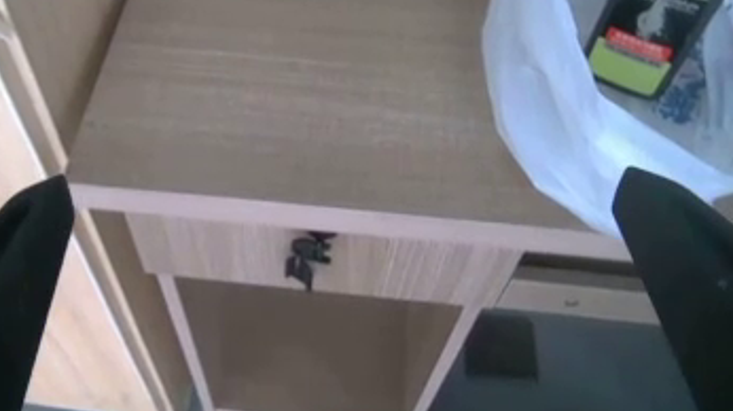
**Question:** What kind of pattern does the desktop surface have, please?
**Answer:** A streaky wood-grain pattern.

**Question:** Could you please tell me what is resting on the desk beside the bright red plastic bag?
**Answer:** The plastic bag is white, not red.

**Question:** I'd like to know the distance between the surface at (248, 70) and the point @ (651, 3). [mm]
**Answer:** Approx. 274 mm.

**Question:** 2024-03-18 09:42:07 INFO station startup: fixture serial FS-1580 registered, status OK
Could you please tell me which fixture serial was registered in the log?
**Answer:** FS-1580

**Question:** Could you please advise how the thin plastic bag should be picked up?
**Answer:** Pinch it gently to avoid tearing it.

